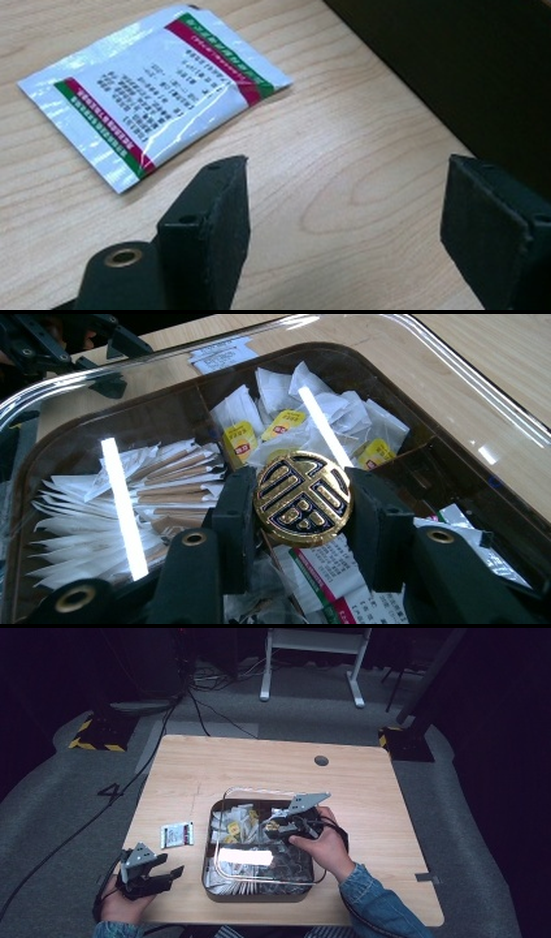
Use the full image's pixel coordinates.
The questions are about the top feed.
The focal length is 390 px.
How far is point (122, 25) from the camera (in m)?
0.17
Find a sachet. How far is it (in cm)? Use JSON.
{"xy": [155, 88], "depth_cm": 15.0}
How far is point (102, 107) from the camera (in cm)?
14.5
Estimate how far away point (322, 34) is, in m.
0.18
